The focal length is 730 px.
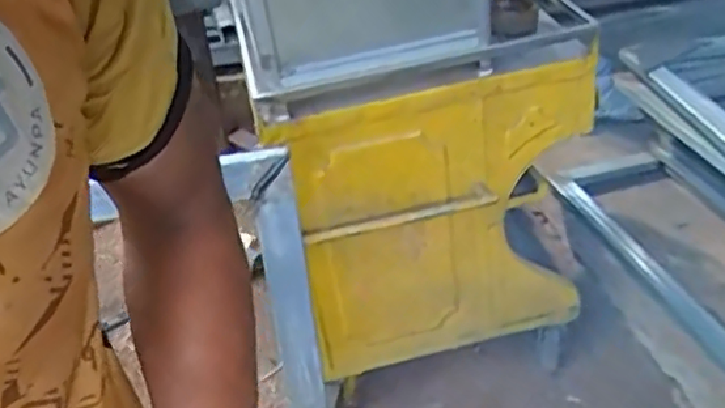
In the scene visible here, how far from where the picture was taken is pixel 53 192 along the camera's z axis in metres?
0.27

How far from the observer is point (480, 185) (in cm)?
133.6

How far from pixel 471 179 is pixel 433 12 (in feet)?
1.00

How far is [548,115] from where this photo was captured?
4.228ft

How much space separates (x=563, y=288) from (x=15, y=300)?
139.3 centimetres

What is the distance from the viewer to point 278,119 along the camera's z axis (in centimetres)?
123.0

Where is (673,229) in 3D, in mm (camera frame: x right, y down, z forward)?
(777, 64, 1834)

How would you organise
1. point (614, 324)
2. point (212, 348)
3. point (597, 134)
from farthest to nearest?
point (597, 134) → point (614, 324) → point (212, 348)

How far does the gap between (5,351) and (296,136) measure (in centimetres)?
101.1

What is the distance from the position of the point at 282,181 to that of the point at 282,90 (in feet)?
0.81

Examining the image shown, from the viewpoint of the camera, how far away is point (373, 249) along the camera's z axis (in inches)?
54.15

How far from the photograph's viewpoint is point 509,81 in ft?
4.08

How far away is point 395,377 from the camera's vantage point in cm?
175.2

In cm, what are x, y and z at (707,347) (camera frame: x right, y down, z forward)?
(71.1, 29.6, 151.4)

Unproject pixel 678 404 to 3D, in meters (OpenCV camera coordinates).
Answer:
(0.671, 0.427, 1.559)

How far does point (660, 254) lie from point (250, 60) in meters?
1.15

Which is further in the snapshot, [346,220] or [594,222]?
[594,222]

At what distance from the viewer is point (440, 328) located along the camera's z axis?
1529 mm

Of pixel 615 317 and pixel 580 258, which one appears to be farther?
pixel 580 258

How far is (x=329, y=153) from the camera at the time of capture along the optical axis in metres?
1.27

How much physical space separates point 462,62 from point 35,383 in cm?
104.2

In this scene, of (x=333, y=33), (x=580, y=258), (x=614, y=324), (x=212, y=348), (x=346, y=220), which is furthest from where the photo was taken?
(x=580, y=258)

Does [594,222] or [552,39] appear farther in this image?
[594,222]
